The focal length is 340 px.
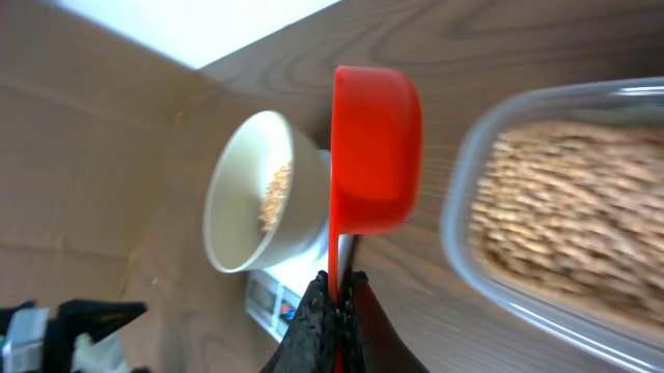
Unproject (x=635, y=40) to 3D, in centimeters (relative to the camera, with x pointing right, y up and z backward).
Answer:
(19.6, 9.2, -21.3)

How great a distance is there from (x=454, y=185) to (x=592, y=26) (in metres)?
0.160

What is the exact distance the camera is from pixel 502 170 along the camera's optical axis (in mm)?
197

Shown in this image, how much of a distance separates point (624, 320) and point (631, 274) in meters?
0.021

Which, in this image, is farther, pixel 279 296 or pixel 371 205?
pixel 279 296

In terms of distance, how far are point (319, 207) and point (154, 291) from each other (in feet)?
2.198

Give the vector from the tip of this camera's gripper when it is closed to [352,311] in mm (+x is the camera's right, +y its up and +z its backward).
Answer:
(5, 7, 22)

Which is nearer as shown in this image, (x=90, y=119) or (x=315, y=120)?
(x=315, y=120)

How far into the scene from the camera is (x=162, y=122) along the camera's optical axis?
3.298 feet

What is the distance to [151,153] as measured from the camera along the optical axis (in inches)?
39.33

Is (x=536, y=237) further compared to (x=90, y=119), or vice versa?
(x=90, y=119)

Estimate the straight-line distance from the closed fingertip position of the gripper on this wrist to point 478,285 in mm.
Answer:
115

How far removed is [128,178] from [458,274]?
38.96 inches

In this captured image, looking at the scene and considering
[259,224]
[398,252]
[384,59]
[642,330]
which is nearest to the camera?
[642,330]

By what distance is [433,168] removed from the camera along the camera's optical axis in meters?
0.301

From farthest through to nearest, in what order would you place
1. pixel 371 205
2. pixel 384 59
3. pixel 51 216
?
pixel 51 216 > pixel 384 59 > pixel 371 205

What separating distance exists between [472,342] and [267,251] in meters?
0.173

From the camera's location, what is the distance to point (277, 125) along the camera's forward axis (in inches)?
13.30

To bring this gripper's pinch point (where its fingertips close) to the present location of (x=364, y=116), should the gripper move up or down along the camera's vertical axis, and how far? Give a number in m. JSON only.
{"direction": "up", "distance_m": 0.054}

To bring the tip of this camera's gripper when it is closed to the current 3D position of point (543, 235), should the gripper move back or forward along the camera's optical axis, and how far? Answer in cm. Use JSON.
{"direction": "forward", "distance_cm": 8.0}

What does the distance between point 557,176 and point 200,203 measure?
26.13 inches

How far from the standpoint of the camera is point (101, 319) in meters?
0.398

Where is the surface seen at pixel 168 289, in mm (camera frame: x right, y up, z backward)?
(-346, -226, -722)

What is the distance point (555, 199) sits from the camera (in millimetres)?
176

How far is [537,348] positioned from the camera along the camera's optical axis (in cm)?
20.9

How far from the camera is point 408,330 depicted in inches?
10.95

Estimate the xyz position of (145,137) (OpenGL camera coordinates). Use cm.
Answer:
(-53.8, 14.0, -98.3)
